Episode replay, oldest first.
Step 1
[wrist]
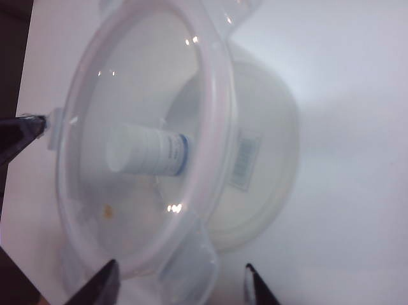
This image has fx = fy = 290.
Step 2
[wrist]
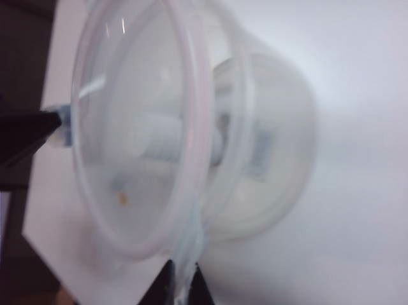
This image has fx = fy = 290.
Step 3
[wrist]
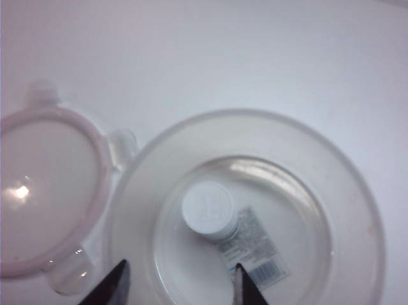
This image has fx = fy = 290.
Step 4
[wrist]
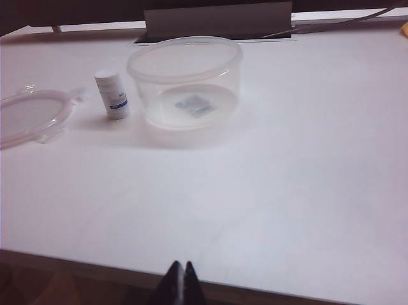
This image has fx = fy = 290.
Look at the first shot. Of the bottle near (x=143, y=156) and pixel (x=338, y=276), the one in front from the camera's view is pixel (x=338, y=276).
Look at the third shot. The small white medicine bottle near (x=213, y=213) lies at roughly 17.0 centimetres from the camera.
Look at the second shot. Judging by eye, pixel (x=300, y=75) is 18.4 centimetres from the camera.
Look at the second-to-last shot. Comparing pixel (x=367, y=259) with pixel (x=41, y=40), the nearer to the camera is pixel (x=367, y=259).
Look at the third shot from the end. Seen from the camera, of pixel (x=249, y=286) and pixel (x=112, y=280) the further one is pixel (x=112, y=280).
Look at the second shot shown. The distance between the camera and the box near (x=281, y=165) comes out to 18.5 centimetres.
